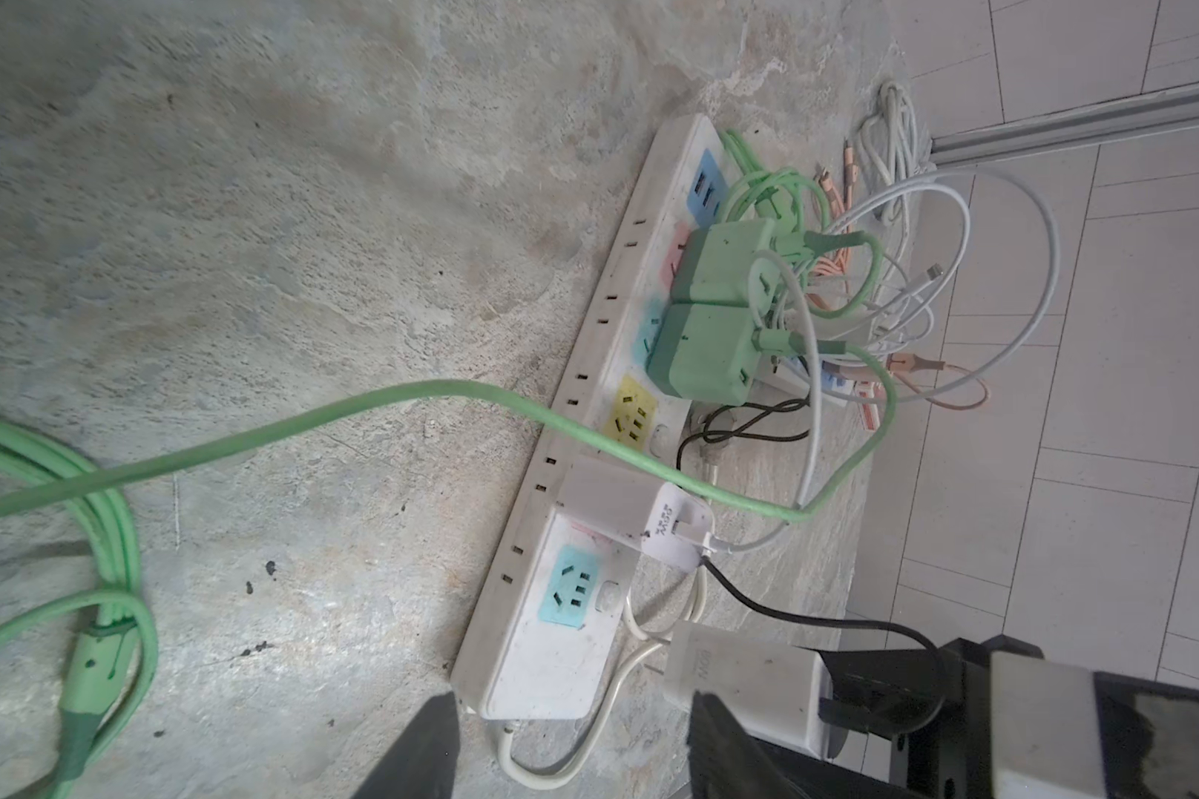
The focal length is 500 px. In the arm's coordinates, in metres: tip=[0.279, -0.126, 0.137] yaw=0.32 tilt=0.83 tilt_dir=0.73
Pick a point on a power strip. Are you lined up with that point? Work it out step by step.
Power strip: at (536, 645)
Going straight down, the gripper lands at: (317, 539)
Offset right in the picture ≈ 0.079 m
Offset up in the picture ≈ -0.062 m
Picture right, in the arm's axes = (cos(yaw), sin(yaw)) = (cos(0.32), sin(0.32)) = (0.949, 0.315)
Picture up, in the arm's axes = (-sin(yaw), cos(yaw)) = (-0.315, 0.949)
Move = offset right · picture right + offset up · picture up = 0.079 · (0.949, 0.315) + (-0.062) · (-0.315, 0.949) = (0.095, -0.034) m
Target = tip + move = (0.279, -0.126) + (0.095, -0.034) = (0.374, -0.160) m
Distance to move = √(0.095² + (-0.034)²) = 0.101 m
Lined up (within 0.02 m)? 0.101 ≥ 0.02, so no
